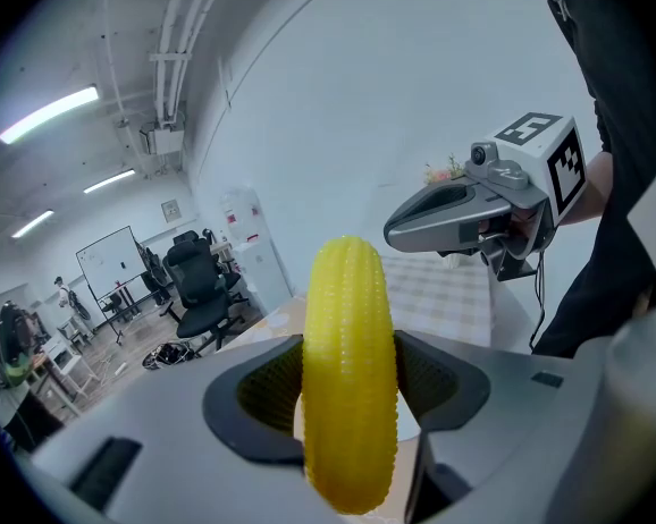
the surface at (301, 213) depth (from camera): 104 cm
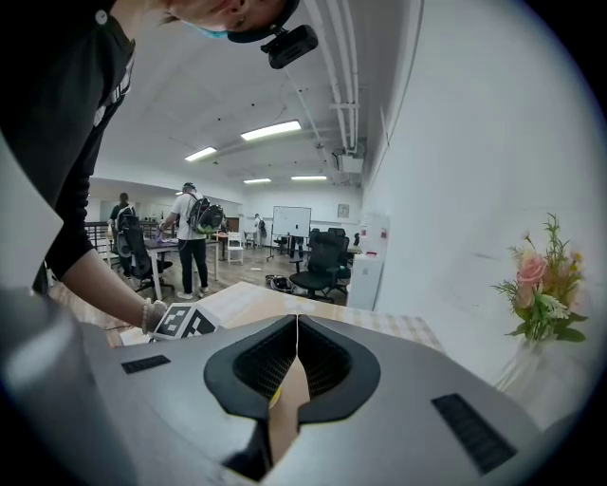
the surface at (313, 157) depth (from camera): 390 cm
